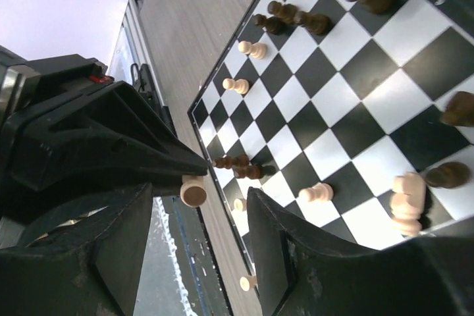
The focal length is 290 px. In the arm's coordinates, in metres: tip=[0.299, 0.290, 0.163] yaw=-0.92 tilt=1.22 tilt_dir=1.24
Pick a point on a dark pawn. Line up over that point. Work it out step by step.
Dark pawn: pixel (461, 114)
Spot straight below the gripper: (197, 190)
Gap right in the image ≈ 0.082 m
Gap up in the image ≈ 0.038 m
Image right, in the arm's axes = (cos(yaw), sin(yaw)) = (cos(-0.92), sin(-0.92)) = (0.606, -0.796)
Image up, in the arm's axes = (-sin(yaw), cos(yaw)) = (0.796, 0.606)
Move = gap right × image right + gap up × image up = 0.082 × (0.606, -0.796) + 0.038 × (0.796, 0.606) = (0.080, -0.042) m
Goal = tip + move = (0.299, 0.290) + (0.080, -0.042) = (0.379, 0.248) m
Length of the move = √(0.080² + (-0.042)²) = 0.090 m
Already lined up (within 0.02 m)? 0.090 ≥ 0.02, so no
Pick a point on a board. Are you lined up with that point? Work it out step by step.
Board: pixel (332, 122)
Spot straight below the gripper: (197, 190)
Gap right in the image ≈ -0.006 m (measured parallel to the ground, though from here the point appears right of the landing spot)
Gap up in the image ≈ 0.048 m
Image right, in the arm's axes = (cos(yaw), sin(yaw)) = (cos(-0.92), sin(-0.92)) = (0.606, -0.796)
Image up, in the arm's axes = (-sin(yaw), cos(yaw)) = (0.796, 0.606)
Move = gap right × image right + gap up × image up = -0.006 × (0.606, -0.796) + 0.048 × (0.796, 0.606) = (0.035, 0.034) m
Goal = tip + move = (0.299, 0.290) + (0.035, 0.034) = (0.334, 0.324) m
Length of the move = √(0.035² + 0.034²) = 0.049 m
Lined up (within 0.02 m)? 0.049 ≥ 0.02, so no
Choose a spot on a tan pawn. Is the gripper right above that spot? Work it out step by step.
Tan pawn: pixel (255, 49)
Spot straight below the gripper: (197, 190)
Gap right in the image ≈ -0.083 m (measured parallel to the ground, though from here the point appears right of the landing spot)
Gap up in the image ≈ 0.129 m
Image right, in the arm's axes = (cos(yaw), sin(yaw)) = (cos(-0.92), sin(-0.92)) = (0.606, -0.796)
Image up, in the arm's axes = (-sin(yaw), cos(yaw)) = (0.796, 0.606)
Move = gap right × image right + gap up × image up = -0.083 × (0.606, -0.796) + 0.129 × (0.796, 0.606) = (0.052, 0.144) m
Goal = tip + move = (0.299, 0.290) + (0.052, 0.144) = (0.351, 0.434) m
Length of the move = √(0.052² + 0.144²) = 0.153 m
Lined up (within 0.02 m)? 0.153 ≥ 0.02, so no
